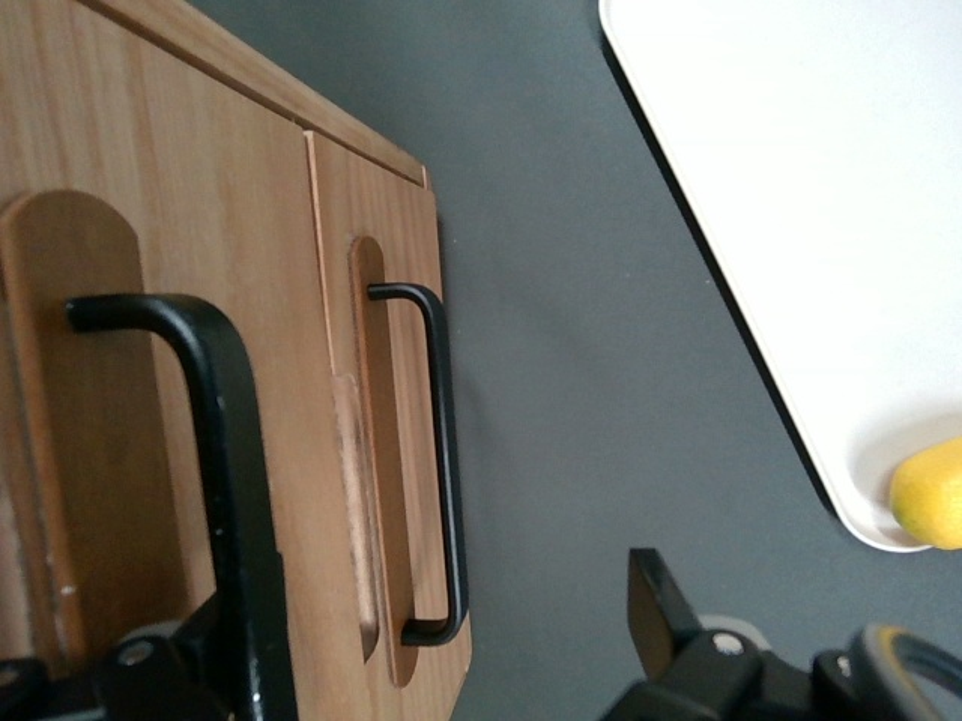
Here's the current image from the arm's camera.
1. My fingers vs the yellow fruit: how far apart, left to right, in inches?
9 to the right
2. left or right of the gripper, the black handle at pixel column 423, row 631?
left
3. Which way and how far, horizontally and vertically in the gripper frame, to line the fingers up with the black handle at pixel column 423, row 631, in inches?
1 to the left, 3 down
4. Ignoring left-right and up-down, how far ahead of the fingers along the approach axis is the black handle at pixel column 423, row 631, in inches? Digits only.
4
